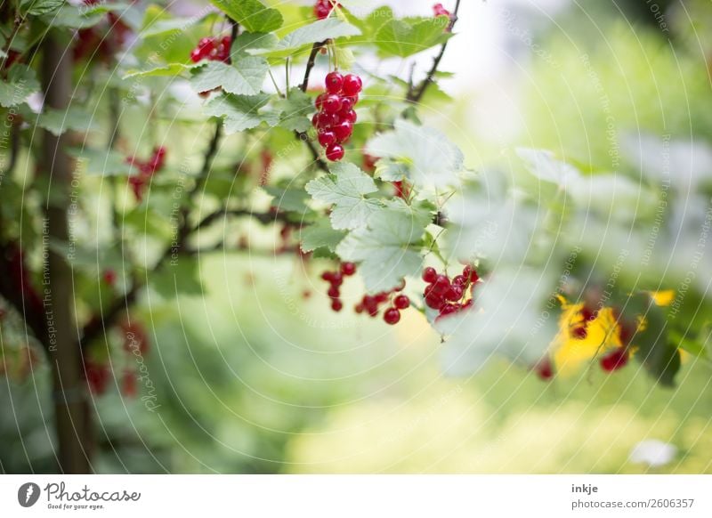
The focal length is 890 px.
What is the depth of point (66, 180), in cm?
72.9
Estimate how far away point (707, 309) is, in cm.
61.2
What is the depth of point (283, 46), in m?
0.50
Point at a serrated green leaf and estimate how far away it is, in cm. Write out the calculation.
Pixel: (311, 36)
Endpoints: (254, 52), (357, 28)
Size in pixels = √((357 − 254)² + (52 − 28)²) = 106 px
Real size ≈ 5.8 cm
Depth = focal length × real size / size in pixels = 890 × 5.8 / 106 = 48.7 cm
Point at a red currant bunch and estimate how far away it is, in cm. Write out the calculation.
Pixel: (336, 113)
Endpoints: (328, 158), (343, 76)
Size in pixels = √((343 − 328)² + (158 − 76)²) = 83 px
Real size ≈ 4.7 cm
Depth = focal length × real size / size in pixels = 890 × 4.7 / 83 = 50.4 cm
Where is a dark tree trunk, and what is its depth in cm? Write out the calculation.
Pixel: (61, 273)
Endpoints: (51, 31), (72, 473)
Size in pixels = √((72 − 51)² + (473 − 31)²) = 442 px
Real size ≈ 35.9 cm
Depth = focal length × real size / size in pixels = 890 × 35.9 / 442 = 72.3 cm
